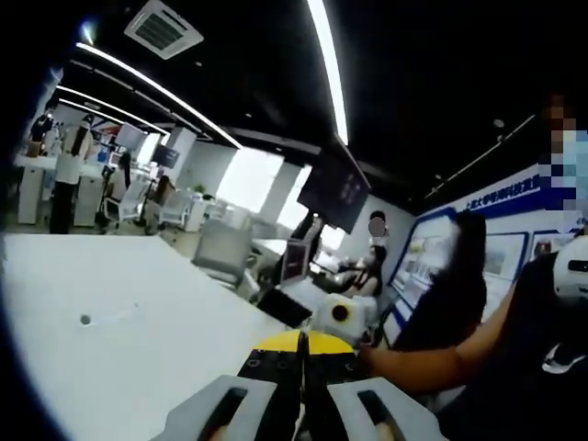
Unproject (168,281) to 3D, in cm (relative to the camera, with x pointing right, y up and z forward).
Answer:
(-56.9, -18.6, 66.0)

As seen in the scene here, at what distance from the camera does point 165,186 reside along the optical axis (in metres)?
2.419

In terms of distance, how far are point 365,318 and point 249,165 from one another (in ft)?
17.276

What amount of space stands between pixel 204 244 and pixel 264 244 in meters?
0.875

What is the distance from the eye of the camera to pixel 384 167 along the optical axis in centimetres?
328.1

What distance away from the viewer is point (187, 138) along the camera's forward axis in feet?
15.069

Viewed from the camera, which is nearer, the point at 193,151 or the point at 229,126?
the point at 229,126

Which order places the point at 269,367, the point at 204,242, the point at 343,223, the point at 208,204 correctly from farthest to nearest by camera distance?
the point at 208,204
the point at 204,242
the point at 343,223
the point at 269,367

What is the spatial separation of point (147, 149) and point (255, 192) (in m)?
4.140

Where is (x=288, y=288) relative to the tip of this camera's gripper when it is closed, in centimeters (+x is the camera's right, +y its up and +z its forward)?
(-7.2, -20.8, 82.9)

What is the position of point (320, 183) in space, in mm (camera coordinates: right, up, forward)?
(69, 228, 796)

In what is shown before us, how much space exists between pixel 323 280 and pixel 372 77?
2182mm

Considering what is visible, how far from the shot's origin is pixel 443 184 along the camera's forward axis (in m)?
2.560

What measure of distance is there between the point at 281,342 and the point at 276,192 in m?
4.846

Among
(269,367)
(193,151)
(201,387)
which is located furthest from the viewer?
(193,151)

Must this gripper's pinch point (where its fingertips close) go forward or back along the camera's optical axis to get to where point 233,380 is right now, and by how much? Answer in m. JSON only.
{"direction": "back", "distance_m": 0.073}

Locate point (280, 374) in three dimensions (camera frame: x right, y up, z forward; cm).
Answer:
(-0.9, -5.4, 6.3)

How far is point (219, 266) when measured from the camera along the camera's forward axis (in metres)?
1.458

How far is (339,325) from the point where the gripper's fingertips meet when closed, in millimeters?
142

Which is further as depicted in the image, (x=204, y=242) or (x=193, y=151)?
(x=193, y=151)

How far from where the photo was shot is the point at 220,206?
13.141 feet

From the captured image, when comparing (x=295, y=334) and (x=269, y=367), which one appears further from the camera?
(x=295, y=334)

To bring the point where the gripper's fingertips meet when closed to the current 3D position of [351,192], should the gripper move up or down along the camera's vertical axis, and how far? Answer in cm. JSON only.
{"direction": "up", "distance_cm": 29.5}

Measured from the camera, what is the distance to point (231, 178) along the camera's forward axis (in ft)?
16.023

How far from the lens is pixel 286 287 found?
956mm

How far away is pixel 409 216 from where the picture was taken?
3988mm

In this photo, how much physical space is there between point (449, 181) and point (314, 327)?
10.709 ft
